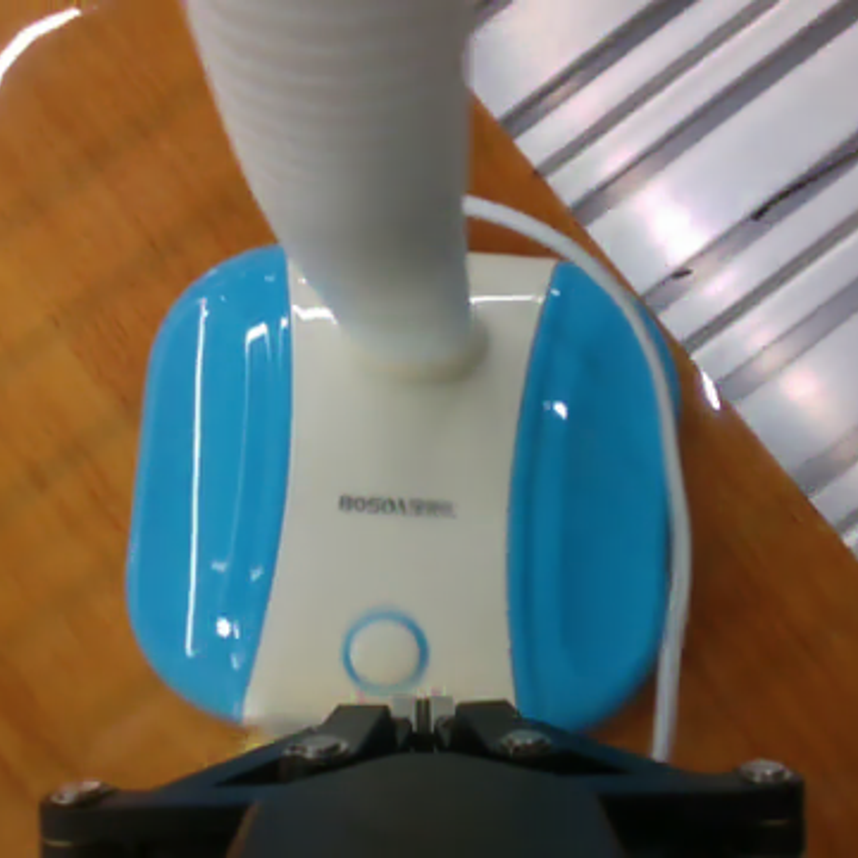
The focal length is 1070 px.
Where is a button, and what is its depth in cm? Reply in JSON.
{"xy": [384, 642], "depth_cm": 32.7}
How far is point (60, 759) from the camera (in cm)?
35.9
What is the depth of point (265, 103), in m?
0.149
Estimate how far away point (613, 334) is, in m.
0.340
